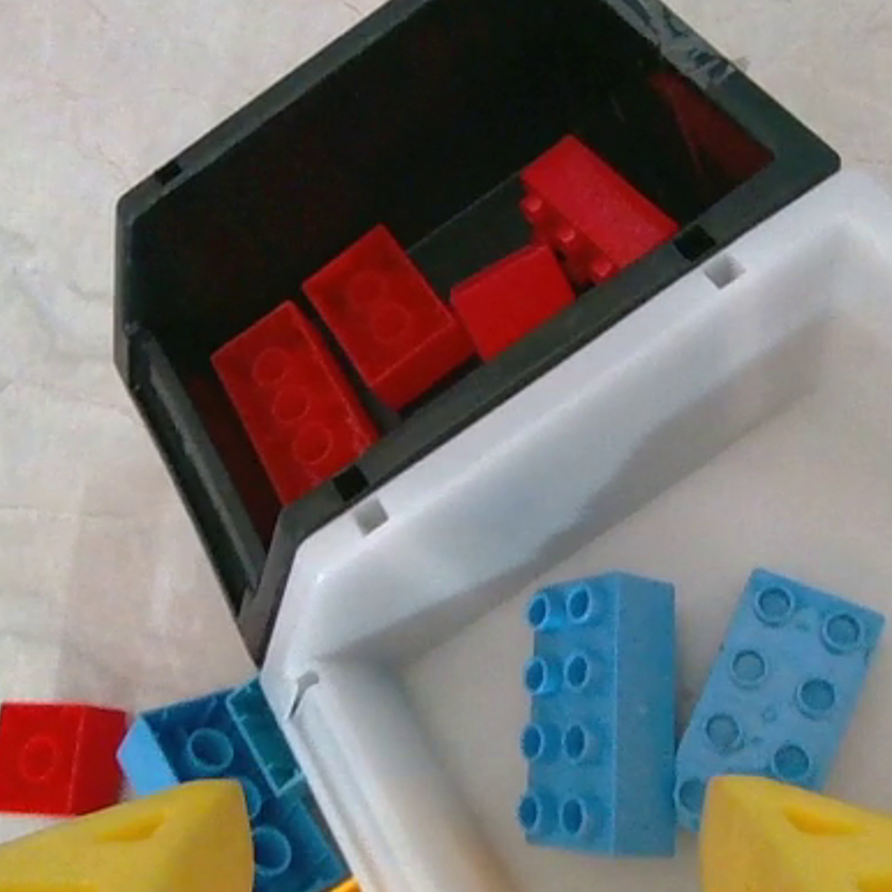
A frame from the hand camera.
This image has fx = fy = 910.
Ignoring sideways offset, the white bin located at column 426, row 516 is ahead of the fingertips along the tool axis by 101 millimetres.
